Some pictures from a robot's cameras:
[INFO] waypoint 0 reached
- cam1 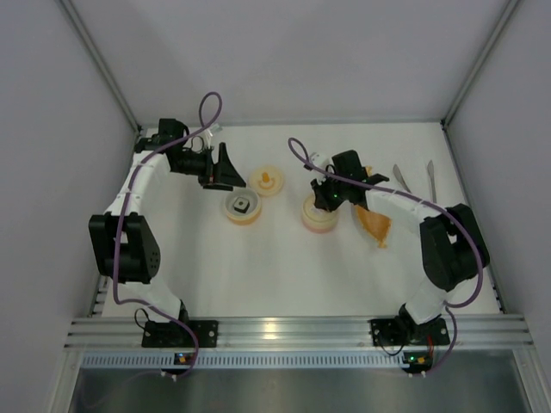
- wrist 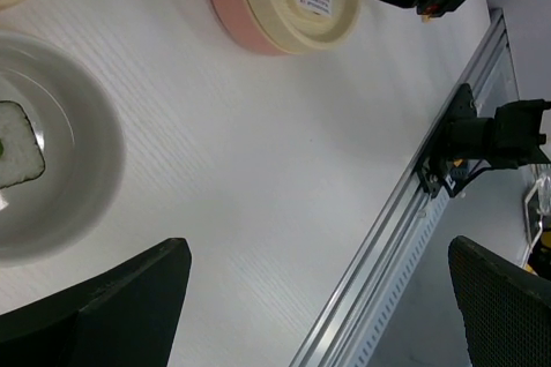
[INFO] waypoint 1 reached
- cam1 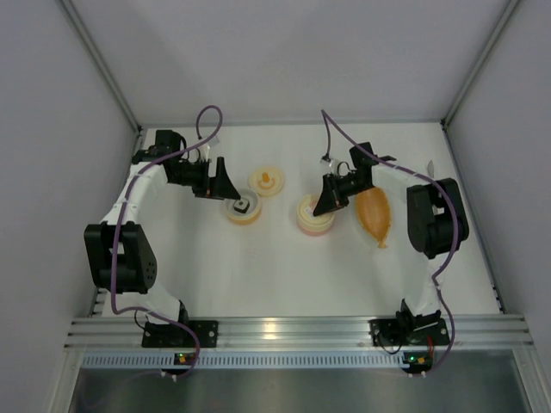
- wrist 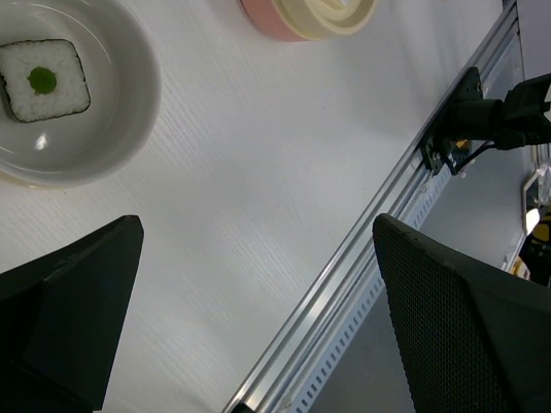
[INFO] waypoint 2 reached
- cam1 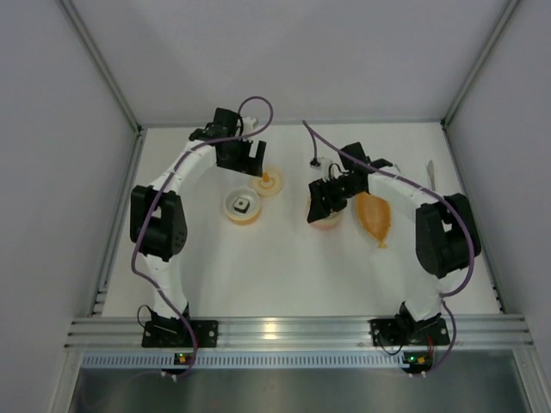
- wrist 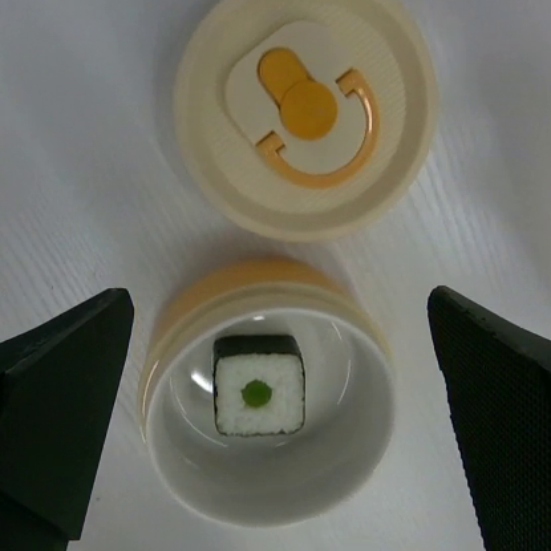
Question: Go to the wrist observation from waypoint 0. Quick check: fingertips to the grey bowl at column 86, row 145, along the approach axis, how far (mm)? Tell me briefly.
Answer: Close to 104 millimetres.

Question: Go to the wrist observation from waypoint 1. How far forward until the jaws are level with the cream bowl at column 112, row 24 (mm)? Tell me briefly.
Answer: Around 133 millimetres to go.

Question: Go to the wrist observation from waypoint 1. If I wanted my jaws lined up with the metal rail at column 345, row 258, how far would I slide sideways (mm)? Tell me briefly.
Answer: My estimate is 114 millimetres to the right.

